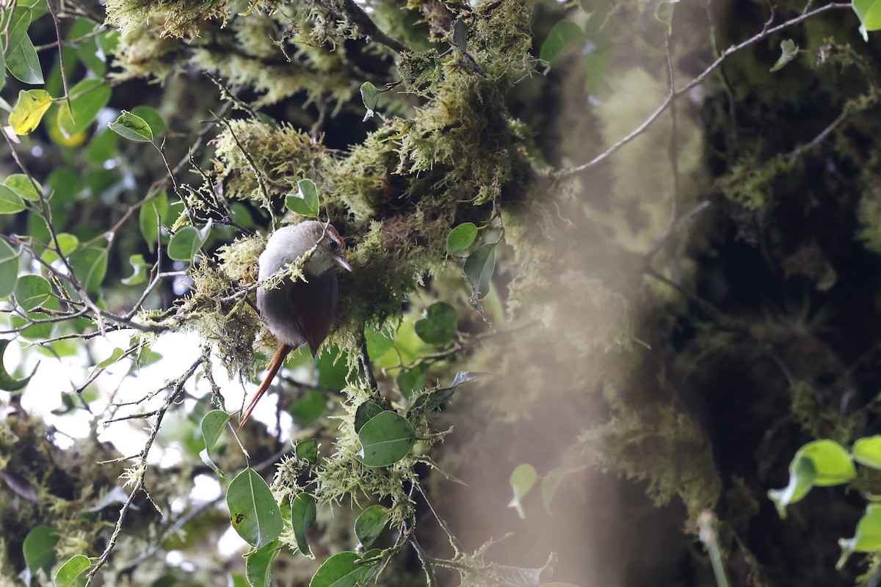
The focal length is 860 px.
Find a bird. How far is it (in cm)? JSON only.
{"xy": [299, 296], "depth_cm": 51.8}
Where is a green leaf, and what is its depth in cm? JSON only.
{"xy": [440, 393], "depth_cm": 56.0}
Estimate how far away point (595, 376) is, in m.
0.783
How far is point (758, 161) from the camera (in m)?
0.837
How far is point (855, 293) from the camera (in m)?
0.819
